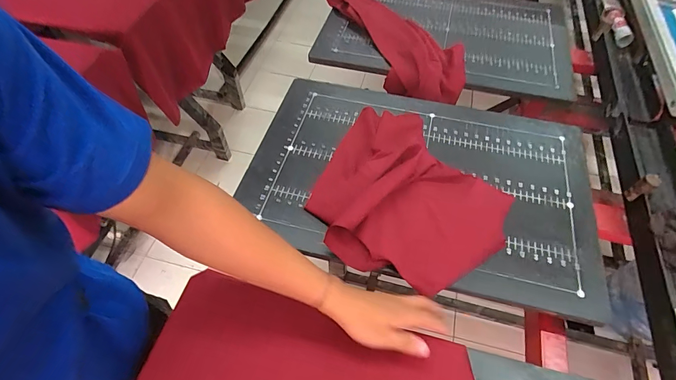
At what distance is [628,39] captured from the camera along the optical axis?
902 mm

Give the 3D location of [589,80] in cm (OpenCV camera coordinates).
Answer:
(64.5, -28.2, 95.0)

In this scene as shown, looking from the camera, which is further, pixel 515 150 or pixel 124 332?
pixel 515 150

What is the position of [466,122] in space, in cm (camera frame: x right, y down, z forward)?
(26.0, -13.6, 75.0)

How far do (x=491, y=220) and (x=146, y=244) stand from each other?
144.6 cm

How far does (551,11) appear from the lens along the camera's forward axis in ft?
3.25

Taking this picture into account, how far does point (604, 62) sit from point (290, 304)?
37.54 inches

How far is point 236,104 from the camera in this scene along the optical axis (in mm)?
2186

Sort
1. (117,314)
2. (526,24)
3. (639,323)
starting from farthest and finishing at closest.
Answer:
(639,323) → (526,24) → (117,314)

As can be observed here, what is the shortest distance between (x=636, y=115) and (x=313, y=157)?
71.1 centimetres

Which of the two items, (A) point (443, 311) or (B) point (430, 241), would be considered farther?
(B) point (430, 241)

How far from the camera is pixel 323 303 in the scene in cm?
44.7

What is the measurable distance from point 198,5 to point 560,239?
4.434 ft

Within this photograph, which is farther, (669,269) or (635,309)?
(635,309)

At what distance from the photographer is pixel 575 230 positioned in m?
0.60

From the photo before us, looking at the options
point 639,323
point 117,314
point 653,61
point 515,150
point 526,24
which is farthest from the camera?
point 639,323

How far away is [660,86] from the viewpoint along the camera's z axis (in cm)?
81.1

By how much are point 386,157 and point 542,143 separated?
32.1 cm

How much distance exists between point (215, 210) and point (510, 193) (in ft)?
1.64

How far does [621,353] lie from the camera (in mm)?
1283

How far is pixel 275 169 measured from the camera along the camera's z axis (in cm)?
68.4

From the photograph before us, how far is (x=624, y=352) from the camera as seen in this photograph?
128.0 cm

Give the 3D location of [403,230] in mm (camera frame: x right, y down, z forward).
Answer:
(101, 63, 577)
